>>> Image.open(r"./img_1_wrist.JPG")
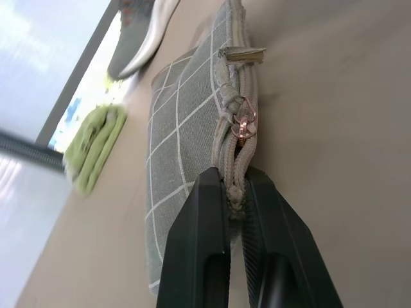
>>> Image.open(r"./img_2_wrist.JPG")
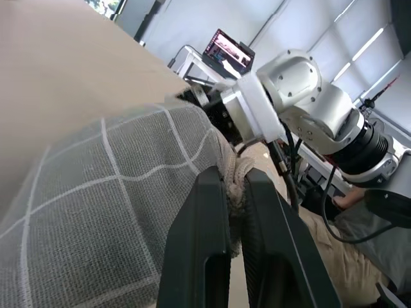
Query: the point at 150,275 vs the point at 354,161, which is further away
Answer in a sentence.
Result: Between the point at 150,275 and the point at 354,161, the greater distance from the camera belongs to the point at 354,161.
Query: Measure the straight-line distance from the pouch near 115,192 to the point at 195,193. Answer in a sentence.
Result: The segment joining the pouch near 115,192 and the point at 195,193 has a length of 41 millimeters.
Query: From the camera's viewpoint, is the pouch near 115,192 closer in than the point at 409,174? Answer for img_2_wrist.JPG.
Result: Yes.
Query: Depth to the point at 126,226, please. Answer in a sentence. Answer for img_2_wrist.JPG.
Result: Relative to the camera, the point at 126,226 sits at a depth of 96 millimeters.
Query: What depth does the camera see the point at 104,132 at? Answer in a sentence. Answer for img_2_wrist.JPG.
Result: Measured from the camera, the point at 104,132 is 128 millimeters away.
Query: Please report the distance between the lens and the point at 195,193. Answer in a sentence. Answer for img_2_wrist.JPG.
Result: Seen from the camera, the point at 195,193 lies at a depth of 78 millimeters.
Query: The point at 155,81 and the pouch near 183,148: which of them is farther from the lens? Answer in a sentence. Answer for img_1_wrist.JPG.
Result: Measured from the camera, the farther of the point at 155,81 and the pouch near 183,148 is the point at 155,81.
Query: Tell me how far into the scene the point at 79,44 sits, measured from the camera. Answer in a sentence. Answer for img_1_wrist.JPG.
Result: Seen from the camera, the point at 79,44 lies at a depth of 701 millimeters.
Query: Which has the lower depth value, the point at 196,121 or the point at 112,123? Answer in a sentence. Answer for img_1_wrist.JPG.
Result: Between the point at 112,123 and the point at 196,121, the nearer to the camera turns out to be the point at 196,121.
